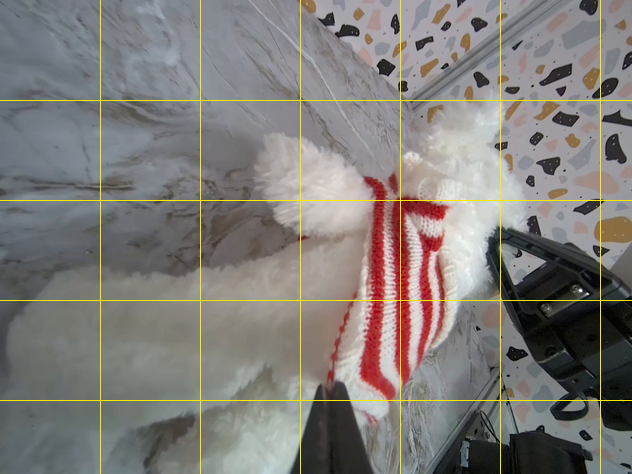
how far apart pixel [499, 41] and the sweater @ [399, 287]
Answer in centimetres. 83.0 cm
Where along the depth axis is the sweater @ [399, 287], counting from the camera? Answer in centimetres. 11.9 cm
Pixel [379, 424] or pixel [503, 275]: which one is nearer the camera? pixel [503, 275]
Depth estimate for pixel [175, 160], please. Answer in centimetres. 23.8 cm
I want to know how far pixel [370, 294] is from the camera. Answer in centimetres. 11.2 cm
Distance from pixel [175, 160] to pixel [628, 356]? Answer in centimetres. 34.3 cm
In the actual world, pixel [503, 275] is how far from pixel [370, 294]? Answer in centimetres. 14.2 cm
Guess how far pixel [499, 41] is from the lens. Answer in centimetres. 65.7 cm
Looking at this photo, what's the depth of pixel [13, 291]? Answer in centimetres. 15.3 cm
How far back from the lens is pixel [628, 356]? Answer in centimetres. 14.5 cm
